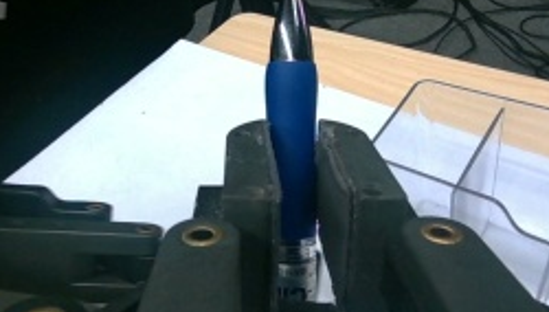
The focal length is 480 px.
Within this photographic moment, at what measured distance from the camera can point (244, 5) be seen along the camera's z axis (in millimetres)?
1514

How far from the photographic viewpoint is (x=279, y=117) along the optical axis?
0.280 feet

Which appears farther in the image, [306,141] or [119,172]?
[119,172]

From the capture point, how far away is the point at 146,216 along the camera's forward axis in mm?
371

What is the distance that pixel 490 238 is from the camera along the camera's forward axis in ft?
0.695

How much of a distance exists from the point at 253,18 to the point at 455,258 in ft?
1.777

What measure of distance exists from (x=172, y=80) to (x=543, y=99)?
33.7 centimetres

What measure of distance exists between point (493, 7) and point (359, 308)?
1648mm

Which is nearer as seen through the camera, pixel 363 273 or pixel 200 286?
pixel 200 286

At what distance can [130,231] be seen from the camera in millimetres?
123

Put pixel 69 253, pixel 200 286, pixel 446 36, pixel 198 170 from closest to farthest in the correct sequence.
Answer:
pixel 200 286 → pixel 69 253 → pixel 198 170 → pixel 446 36

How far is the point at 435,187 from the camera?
21.1 centimetres

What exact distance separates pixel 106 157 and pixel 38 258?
325 millimetres

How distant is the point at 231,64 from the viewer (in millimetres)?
483

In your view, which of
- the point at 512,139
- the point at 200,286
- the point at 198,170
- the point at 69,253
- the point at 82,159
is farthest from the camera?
the point at 82,159

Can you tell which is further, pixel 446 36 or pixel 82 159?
pixel 446 36

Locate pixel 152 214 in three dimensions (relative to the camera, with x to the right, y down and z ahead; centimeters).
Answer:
(-9.5, 4.5, 37.0)

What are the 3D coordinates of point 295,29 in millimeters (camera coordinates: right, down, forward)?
(4, -23, 87)

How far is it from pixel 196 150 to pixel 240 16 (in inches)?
9.64

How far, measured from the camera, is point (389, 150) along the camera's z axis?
0.245 metres

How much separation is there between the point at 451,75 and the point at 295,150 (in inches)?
14.98

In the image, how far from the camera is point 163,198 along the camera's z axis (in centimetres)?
37.8

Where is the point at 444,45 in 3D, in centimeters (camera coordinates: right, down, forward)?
(50.5, -33.2, 143.4)
